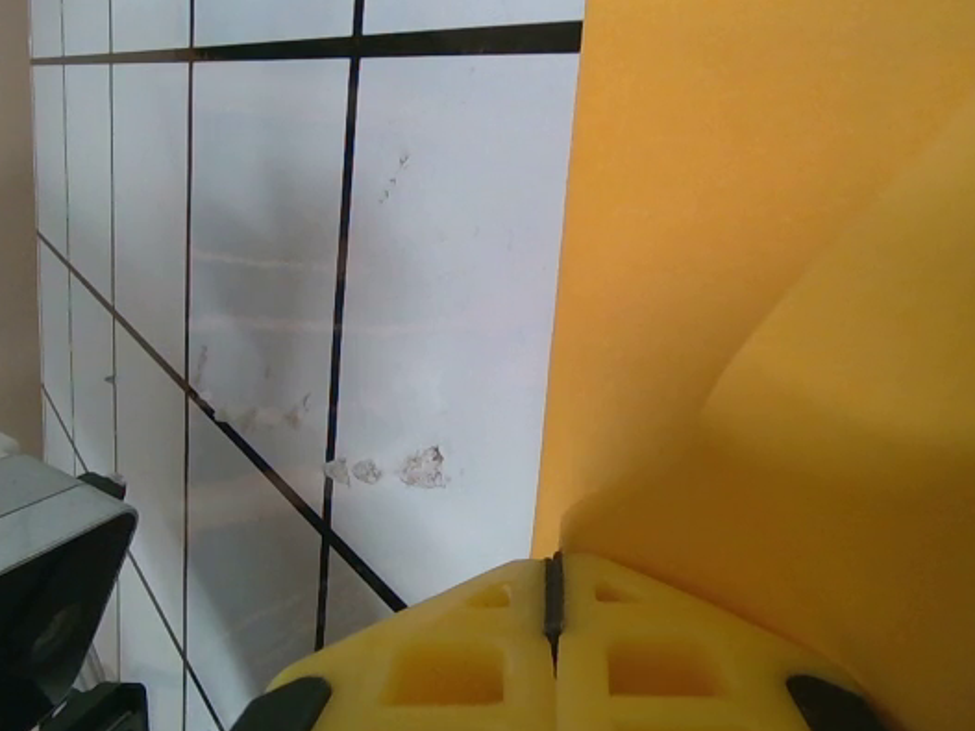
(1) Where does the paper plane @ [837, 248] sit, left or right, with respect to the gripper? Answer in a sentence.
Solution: The lateral correction needed for the paper plane @ [837, 248] is to the right.
